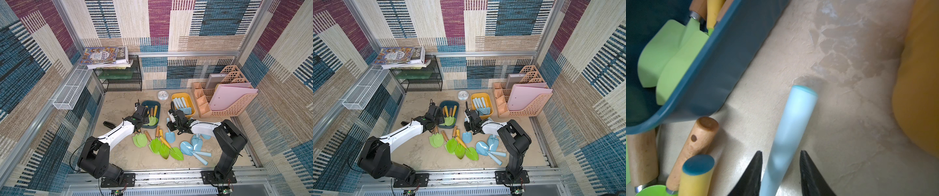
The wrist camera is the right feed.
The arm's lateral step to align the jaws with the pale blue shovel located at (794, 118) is 0.01 m to the right.
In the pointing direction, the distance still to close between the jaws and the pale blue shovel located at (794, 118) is 0.02 m.
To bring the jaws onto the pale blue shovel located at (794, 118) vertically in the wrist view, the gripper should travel 0.03 m up.
